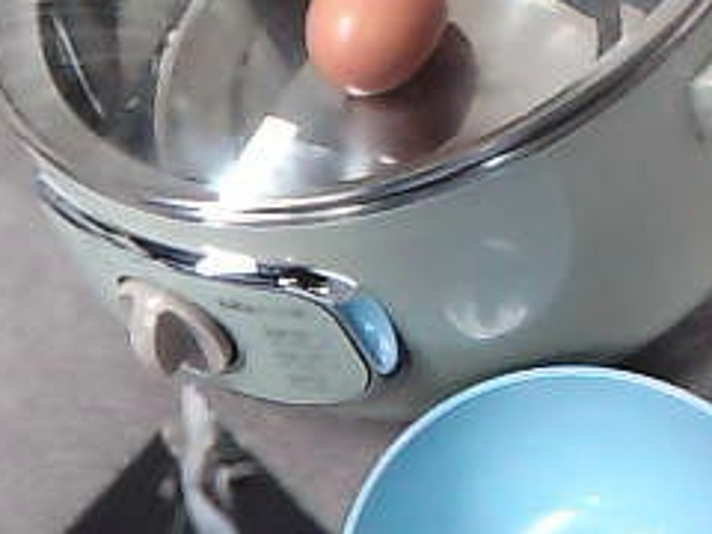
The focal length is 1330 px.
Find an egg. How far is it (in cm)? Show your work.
Pixel: (381, 1)
Edge pixels: (307, 13), (446, 13)
Apparent size = 446 - 307 = 139 px
True size ≈ 4.4 cm
Distance from the camera = focal length · true size / apparent size = 1330 · 4.4 / 139 = 42.1 cm
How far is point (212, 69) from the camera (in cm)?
48.9
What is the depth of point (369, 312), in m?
0.35
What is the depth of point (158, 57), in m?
0.48
